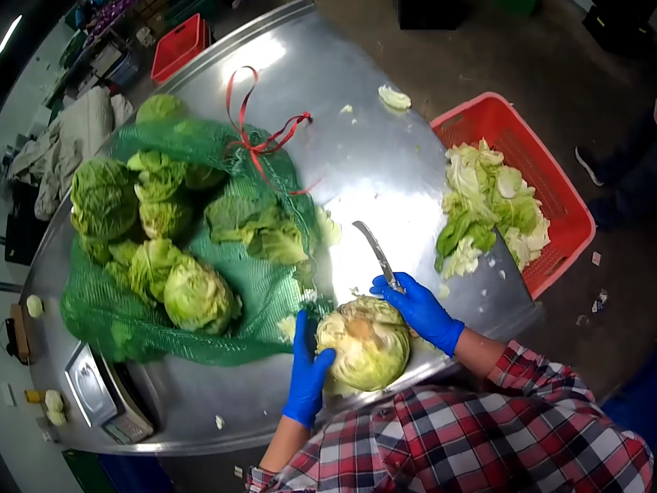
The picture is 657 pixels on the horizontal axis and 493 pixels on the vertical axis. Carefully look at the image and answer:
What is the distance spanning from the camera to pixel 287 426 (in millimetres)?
334

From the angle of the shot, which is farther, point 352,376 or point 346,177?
point 346,177

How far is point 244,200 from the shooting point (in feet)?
1.81

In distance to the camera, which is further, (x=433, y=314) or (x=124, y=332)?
(x=124, y=332)

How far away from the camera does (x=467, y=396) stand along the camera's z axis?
22.7 centimetres

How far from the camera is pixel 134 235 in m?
0.52

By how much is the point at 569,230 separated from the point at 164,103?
1.22m

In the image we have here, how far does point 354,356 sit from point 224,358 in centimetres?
25.4

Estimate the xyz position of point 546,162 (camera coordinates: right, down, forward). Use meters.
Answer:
(0.662, -0.256, 0.622)

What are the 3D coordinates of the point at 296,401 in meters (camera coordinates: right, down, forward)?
(-0.049, 0.221, 0.351)

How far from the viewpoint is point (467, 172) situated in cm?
48.2

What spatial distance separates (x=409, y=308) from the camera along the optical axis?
36.3 centimetres

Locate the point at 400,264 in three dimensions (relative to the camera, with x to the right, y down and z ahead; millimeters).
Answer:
(129, 33, 485)

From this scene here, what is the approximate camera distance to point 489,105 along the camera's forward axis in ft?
2.25

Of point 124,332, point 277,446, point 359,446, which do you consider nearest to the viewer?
point 359,446

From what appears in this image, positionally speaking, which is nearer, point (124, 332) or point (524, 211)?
point (124, 332)

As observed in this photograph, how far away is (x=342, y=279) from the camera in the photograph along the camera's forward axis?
19.99 inches

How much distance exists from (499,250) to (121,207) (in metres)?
0.74

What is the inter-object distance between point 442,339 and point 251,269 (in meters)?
0.37

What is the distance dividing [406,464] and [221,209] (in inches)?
21.57

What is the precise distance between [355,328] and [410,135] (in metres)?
0.40

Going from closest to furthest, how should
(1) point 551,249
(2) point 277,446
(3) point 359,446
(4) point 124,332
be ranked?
(3) point 359,446 < (2) point 277,446 < (4) point 124,332 < (1) point 551,249

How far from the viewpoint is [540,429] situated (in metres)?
0.14
